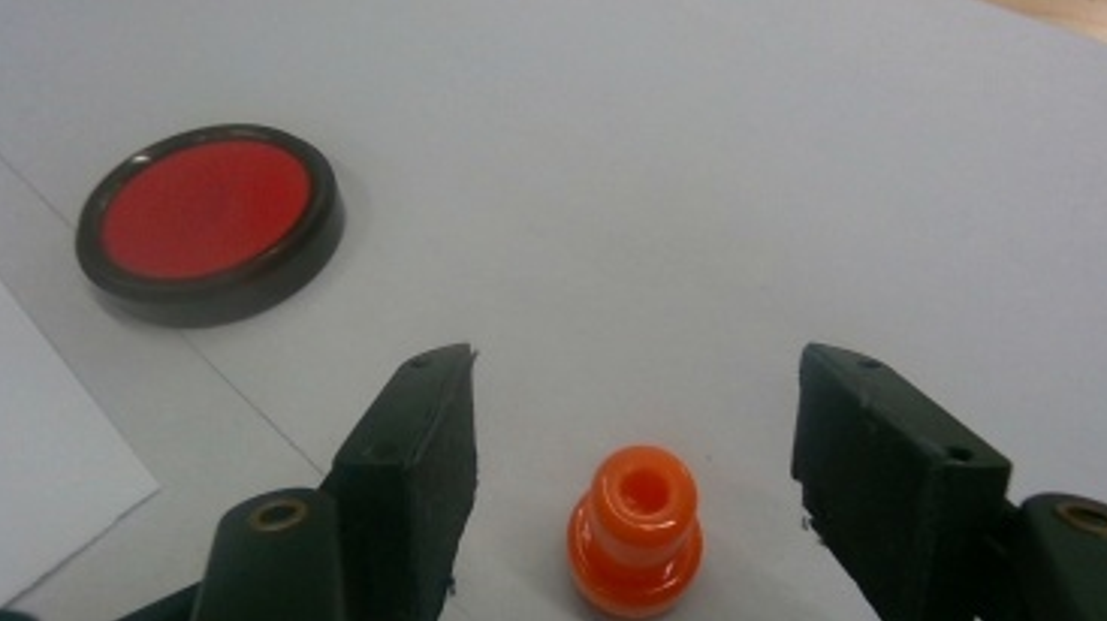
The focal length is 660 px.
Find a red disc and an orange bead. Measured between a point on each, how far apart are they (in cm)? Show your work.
Red disc: at (212, 203), depth ≈ 17.9 cm
Orange bead: at (634, 541), depth ≈ 10.5 cm
Gap across the image ≈ 13.1 cm
Depth gap = 17.9 - 10.5 = 7.4 cm
Total distance = sqrt(gap across the image^2 + depth gap^2) = sqrt(13.1^2 + 7.4^2) = 15.0 cm
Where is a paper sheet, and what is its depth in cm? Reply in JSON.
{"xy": [43, 474], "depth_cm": 14.7}
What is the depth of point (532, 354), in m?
0.164
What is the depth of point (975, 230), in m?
0.189
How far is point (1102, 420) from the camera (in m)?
0.155
